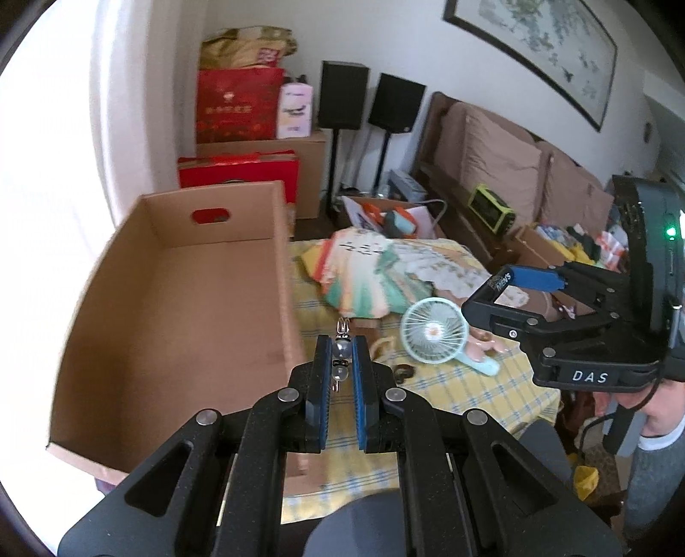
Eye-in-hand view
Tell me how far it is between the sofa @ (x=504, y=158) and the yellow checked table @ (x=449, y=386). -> 104.1 cm
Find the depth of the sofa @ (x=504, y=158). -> 89.0 cm
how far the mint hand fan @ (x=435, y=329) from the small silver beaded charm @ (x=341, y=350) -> 21.6 cm
